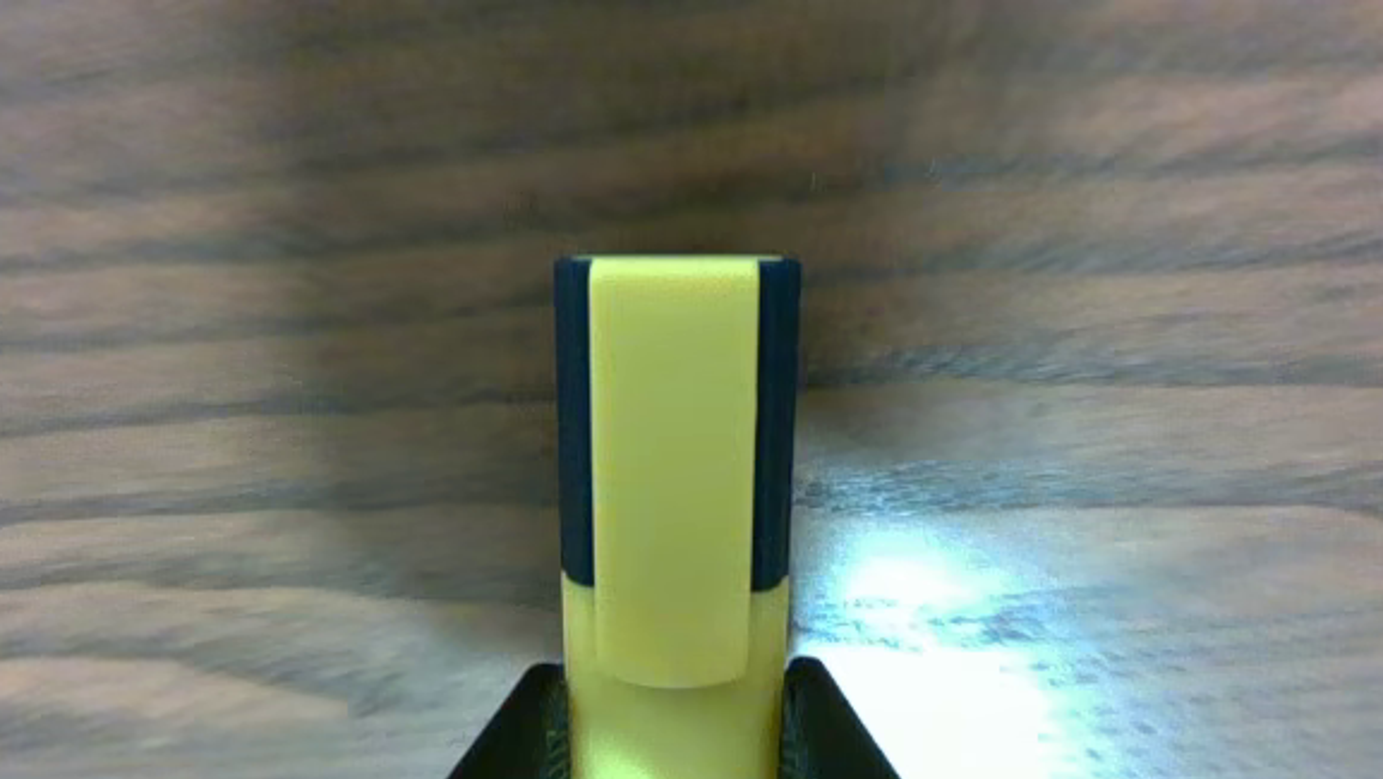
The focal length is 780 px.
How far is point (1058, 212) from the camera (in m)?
0.085
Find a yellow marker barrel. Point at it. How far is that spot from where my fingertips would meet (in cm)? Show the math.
Where the fingertips would meet: pixel (650, 707), depth ≈ 9.5 cm
Yellow marker barrel: pixel (679, 324), depth ≈ 7.1 cm
Ahead = object depth - fingertip depth = 7.1 - 9.5 = -2.4 cm
Right of the fingertips ≈ 0.3 cm
Down from the fingertips ≈ -4.4 cm
Total distance = √(ahead² + right² + down²) = √((-2.4)² + 0.3² + (-4.4)²) = 5.0 cm
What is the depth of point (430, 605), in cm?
10.6
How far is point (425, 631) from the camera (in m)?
0.107
